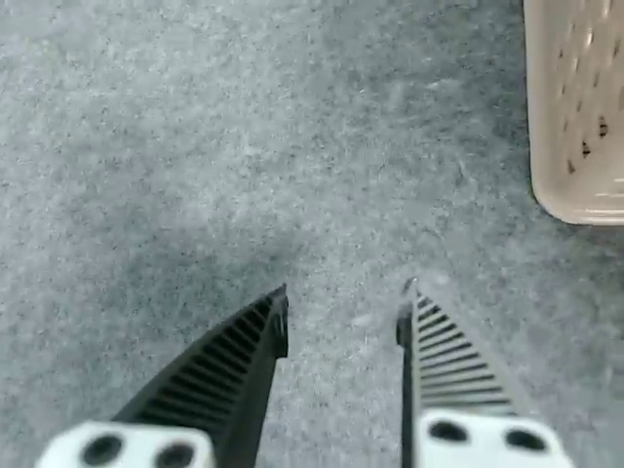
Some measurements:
I need the depth offset of the spot at pixel 218,17 relative to the spot at pixel 472,173, please. Give it in millimetres. Digits only.
55
I need the depth offset of the spot at pixel 48,308 relative to the basket at 580,97, please. Give it in millimetres. Digits only.
75
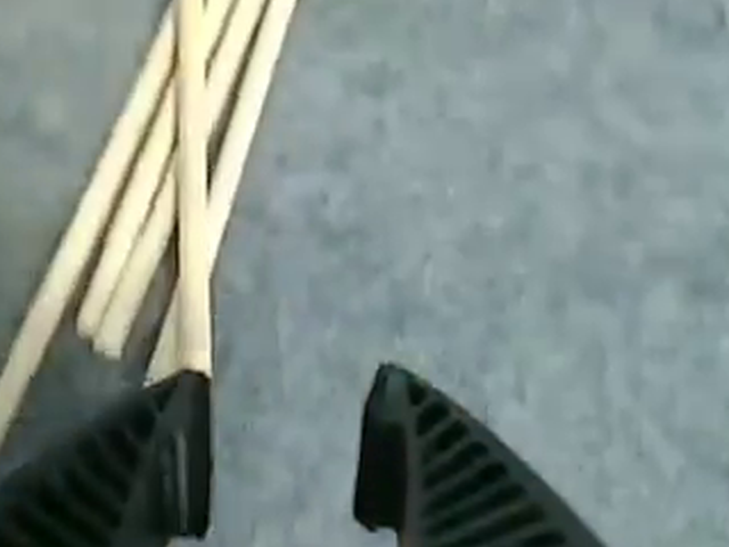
I need the depth offset of the spot at pixel 306,475 relative to the spot at pixel 185,390, please. Give it in millimetres. Digits only.
67
